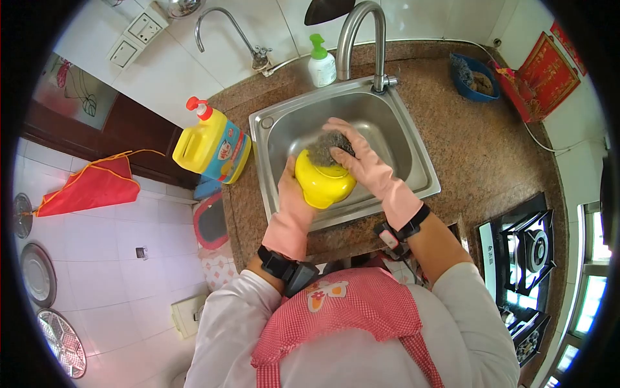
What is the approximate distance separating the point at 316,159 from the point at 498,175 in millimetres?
552

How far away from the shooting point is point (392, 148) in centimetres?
60.4

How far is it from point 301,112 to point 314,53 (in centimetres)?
20.8

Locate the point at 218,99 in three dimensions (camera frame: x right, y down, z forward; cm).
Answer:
(-30.3, -32.4, 50.8)

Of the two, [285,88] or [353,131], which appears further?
[285,88]

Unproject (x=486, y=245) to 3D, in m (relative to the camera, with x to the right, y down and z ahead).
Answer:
(0.463, 0.116, 0.370)

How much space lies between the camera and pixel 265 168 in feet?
1.713

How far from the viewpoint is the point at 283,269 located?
0.313 meters

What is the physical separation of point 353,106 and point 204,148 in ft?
1.645

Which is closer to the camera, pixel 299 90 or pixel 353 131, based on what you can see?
pixel 353 131

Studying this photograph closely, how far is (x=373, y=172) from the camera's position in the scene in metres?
0.312

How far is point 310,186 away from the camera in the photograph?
0.335 metres

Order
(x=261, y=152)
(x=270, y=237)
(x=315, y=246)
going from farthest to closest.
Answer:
(x=261, y=152)
(x=315, y=246)
(x=270, y=237)

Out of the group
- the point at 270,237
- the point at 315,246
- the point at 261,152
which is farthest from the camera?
the point at 261,152

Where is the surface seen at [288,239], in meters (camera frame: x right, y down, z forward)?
(-0.043, 0.059, 0.310)

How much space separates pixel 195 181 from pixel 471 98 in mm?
1729

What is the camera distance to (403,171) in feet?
1.932

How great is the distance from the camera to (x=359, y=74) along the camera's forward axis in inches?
19.88

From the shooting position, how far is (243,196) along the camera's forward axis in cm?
52.1

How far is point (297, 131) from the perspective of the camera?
606 millimetres

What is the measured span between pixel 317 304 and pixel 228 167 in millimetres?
383

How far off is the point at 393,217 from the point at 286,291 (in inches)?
8.60
